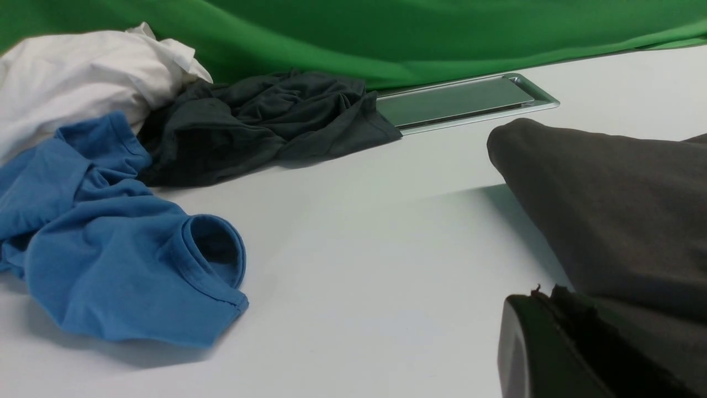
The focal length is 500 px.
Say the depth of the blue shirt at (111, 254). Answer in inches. about 14 inches
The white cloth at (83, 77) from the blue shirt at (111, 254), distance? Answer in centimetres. about 21 centimetres
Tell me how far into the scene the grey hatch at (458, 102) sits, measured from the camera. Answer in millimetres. about 590 millimetres
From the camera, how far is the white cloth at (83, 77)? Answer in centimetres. about 46 centimetres
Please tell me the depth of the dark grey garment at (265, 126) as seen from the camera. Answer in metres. about 0.51 metres
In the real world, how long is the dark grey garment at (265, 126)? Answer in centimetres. about 24 centimetres
